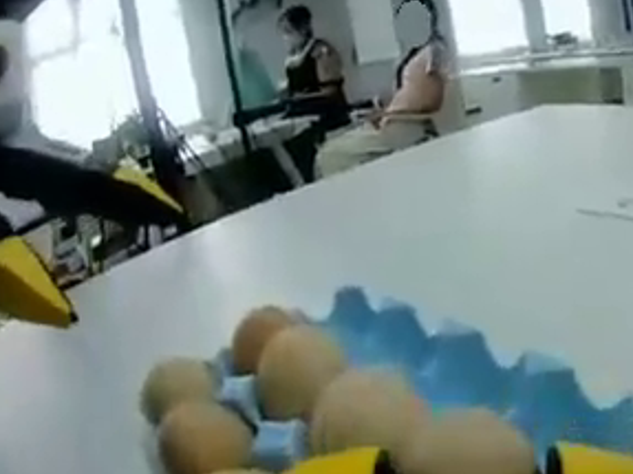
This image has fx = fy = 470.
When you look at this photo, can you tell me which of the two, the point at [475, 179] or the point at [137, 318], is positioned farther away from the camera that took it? The point at [475, 179].
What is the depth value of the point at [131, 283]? 53.1 cm.
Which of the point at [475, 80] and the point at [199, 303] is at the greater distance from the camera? The point at [475, 80].
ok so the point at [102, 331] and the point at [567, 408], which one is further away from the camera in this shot The point at [102, 331].
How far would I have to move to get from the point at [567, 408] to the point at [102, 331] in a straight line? 41.1 cm.
